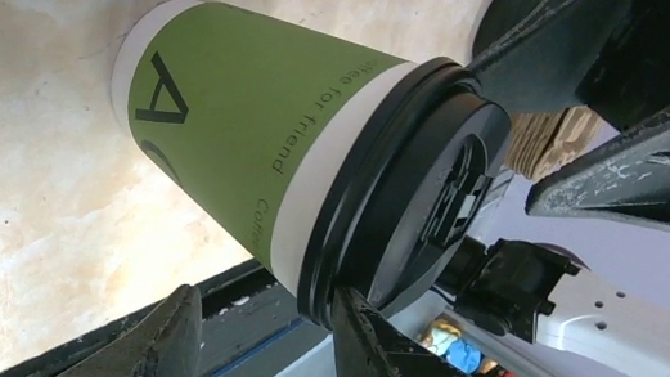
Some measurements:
### sideways offset the black lid at (425, 157) vs gripper
Report lengths in centimetres. Number only. Count right as positive.
3.8

### By how much should the gripper move forward to bring its tips level with the black lid at (425, 157) (centimetres)? Number only.
1.6

